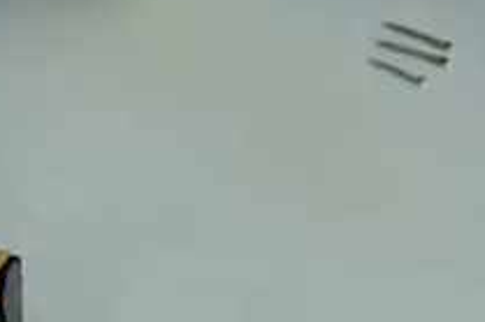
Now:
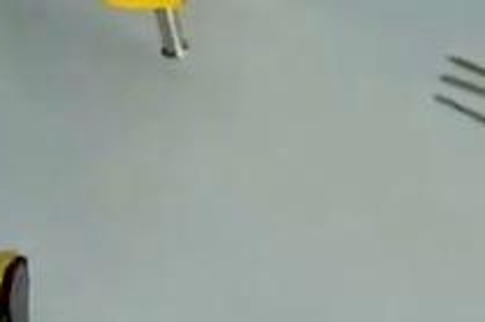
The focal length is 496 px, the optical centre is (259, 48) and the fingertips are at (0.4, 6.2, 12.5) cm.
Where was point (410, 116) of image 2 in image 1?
[346, 83]
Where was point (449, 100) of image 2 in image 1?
[383, 64]
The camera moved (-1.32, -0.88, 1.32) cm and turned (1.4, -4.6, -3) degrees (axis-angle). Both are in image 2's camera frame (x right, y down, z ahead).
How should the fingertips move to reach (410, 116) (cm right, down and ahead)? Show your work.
In image 1: (346, 83)
Lens distortion: too large to triangulate
Estimated depth ≈ 28.8 cm
Right of the camera ≈ 9.1 cm
Down from the camera ≈ 4.1 cm
Offset = (right, down, depth) − fingertips = (9.1, 4.1, 28.8) − (0.4, 6.2, 12.5) = (8.7, -2.1, 16.3) cm
Between the fingers? no
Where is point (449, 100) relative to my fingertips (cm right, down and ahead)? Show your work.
In image 1: (383, 64)
Lens distortion: too large to triangulate
Estimated depth ≈ 29.7 cm
Right of the camera ≈ 12.0 cm
Down from the camera ≈ 3.3 cm
Offset = (right, down, depth) − fingertips = (12.0, 3.3, 29.7) − (0.4, 6.2, 12.5) = (11.6, -2.9, 17.2) cm
Between the fingers? no
